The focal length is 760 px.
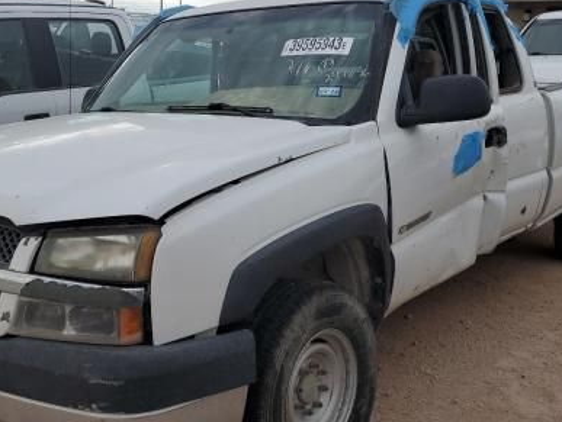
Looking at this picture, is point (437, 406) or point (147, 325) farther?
point (437, 406)

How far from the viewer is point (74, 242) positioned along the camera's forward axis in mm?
2212

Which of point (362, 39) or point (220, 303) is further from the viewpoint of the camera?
point (362, 39)

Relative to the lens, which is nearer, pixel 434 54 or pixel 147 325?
pixel 147 325

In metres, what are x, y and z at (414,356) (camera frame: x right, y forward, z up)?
(0.76, 4.32, -0.82)

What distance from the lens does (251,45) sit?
3.67 m

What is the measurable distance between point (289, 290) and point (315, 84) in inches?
41.8

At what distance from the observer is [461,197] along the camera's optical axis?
3882 mm

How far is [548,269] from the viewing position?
6085 mm

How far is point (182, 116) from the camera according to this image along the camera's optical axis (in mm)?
3402

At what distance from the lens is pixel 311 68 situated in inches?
134

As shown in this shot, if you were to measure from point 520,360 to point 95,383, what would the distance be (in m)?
2.91

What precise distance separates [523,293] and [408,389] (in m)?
1.93

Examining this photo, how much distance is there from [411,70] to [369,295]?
108 cm

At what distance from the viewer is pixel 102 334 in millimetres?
2181

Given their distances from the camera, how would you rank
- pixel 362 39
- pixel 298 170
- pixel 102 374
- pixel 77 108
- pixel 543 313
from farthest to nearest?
pixel 77 108, pixel 543 313, pixel 362 39, pixel 298 170, pixel 102 374

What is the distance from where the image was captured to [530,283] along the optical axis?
18.7ft

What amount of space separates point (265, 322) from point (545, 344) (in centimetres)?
259

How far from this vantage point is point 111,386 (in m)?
2.10

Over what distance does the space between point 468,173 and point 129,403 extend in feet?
7.78

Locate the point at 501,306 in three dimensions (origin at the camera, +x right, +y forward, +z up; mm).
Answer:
(1492, 5192, -651)

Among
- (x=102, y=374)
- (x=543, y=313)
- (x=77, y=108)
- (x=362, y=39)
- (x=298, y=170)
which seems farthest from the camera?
(x=77, y=108)

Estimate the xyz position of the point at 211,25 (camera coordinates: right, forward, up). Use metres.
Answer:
(-0.36, 4.00, 0.96)
